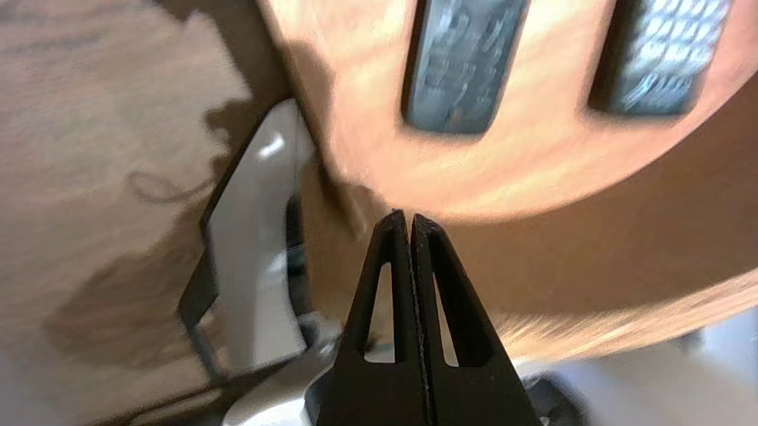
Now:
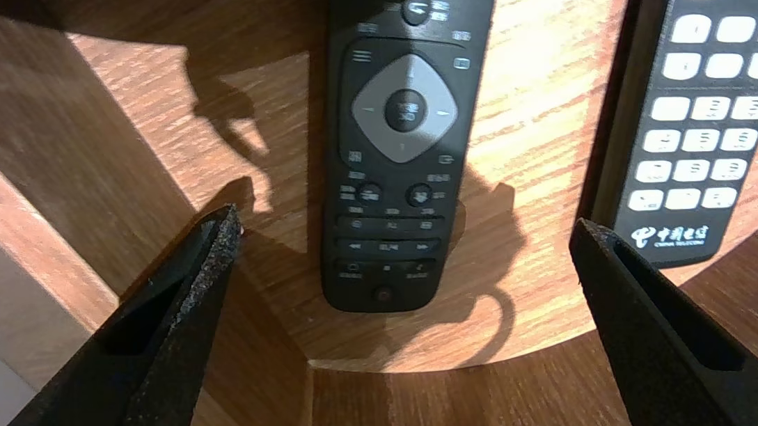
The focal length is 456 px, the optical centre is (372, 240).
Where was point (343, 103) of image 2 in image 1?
out of view
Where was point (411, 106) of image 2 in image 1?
out of view
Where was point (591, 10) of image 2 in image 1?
out of view
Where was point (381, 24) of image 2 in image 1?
out of view
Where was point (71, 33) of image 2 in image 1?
out of view
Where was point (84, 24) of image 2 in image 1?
out of view
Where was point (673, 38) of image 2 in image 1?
out of view
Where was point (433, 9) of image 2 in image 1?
out of view
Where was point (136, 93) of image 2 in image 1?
out of view
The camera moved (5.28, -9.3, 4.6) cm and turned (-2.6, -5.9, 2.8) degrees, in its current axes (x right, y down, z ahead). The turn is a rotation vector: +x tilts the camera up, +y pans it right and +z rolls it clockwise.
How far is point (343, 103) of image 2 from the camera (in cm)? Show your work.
Same point in image 1: out of view, so can't triangulate
Depth by eye ~ 13.9 cm
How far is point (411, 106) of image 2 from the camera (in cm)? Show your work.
Same point in image 1: out of view, so can't triangulate
Depth by eye ~ 14.1 cm
